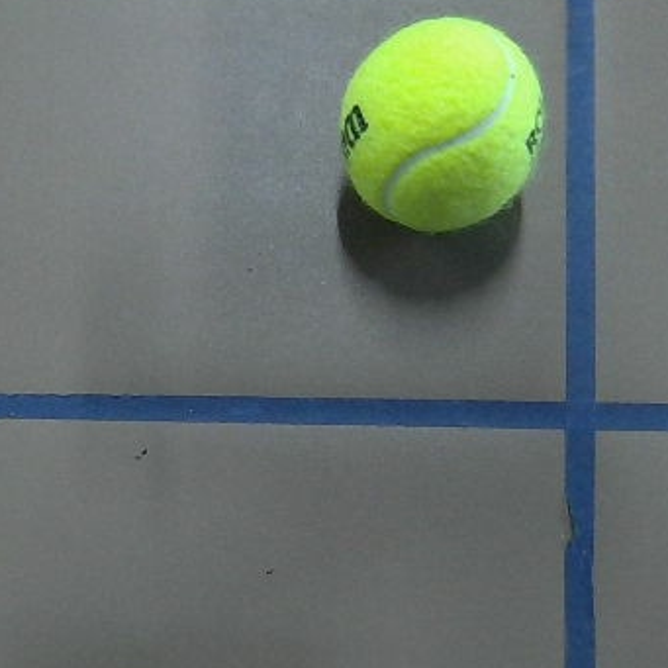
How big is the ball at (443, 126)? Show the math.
Physical size ≈ 6.5 cm
Edges: (443, 18), (443, 230)
Size in pixels = 230 - 18 = 212 px
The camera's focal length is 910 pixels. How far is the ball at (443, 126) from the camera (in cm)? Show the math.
Distance from the camera = focal length * physical size / size in pixels = 910 * 6.5 / 212 = 27.9 cm
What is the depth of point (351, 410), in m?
0.336
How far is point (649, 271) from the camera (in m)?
0.326
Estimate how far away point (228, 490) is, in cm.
33.9
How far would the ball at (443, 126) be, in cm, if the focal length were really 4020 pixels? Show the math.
Distance from the camera = focal length * physical size / size in pixels = 4020 * 6.5 / 212 = 123.3 cm
